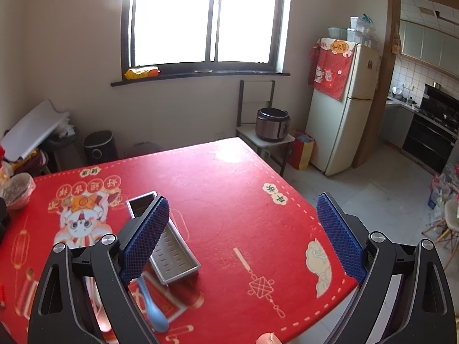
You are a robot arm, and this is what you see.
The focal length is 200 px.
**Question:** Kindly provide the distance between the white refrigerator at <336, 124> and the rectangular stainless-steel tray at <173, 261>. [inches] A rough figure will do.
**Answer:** 69 inches.

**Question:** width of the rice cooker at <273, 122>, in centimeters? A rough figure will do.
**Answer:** 27 centimeters.

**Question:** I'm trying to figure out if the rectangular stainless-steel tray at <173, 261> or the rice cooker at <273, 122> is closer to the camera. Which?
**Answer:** The rectangular stainless-steel tray.

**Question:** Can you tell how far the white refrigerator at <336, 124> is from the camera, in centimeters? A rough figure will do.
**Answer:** 170 centimeters.

